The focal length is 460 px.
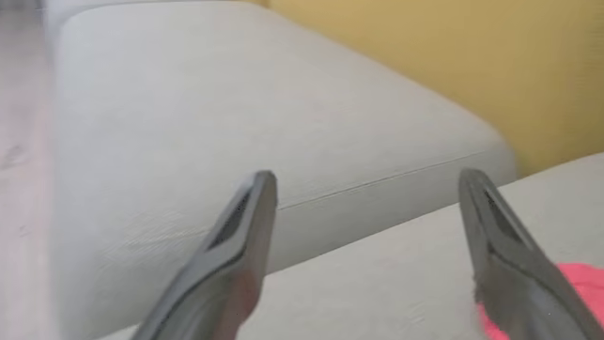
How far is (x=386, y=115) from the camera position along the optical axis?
615 millimetres

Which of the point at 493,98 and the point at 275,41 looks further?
the point at 275,41

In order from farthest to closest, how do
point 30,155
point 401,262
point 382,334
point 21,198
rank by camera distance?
point 30,155 > point 21,198 > point 401,262 > point 382,334

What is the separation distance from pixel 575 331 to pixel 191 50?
86.5 cm

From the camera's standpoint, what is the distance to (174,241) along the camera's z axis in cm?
44.7

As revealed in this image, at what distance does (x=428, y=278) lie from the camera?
311 mm

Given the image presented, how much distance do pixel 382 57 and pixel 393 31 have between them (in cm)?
6.7

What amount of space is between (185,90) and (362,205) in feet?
1.067

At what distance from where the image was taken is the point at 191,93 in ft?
2.188

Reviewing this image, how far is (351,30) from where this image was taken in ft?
3.405

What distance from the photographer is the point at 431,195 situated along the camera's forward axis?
55.1cm

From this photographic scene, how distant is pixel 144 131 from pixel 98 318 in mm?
218

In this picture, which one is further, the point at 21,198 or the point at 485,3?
the point at 21,198

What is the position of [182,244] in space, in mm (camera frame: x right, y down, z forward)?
(-108, 69, 448)

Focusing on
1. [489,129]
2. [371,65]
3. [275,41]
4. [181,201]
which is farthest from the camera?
[275,41]

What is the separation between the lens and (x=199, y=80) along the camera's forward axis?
71.6cm

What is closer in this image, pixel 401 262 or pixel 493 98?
pixel 401 262

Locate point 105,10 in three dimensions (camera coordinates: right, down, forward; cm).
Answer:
(-49.0, -40.2, 120.6)

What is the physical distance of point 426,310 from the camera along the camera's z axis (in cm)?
28.4

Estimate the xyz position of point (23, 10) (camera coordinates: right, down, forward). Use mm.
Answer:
(-1640, -946, 2871)

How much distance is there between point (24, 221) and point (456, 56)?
0.933 metres

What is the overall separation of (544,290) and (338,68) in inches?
29.80

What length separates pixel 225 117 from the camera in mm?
596
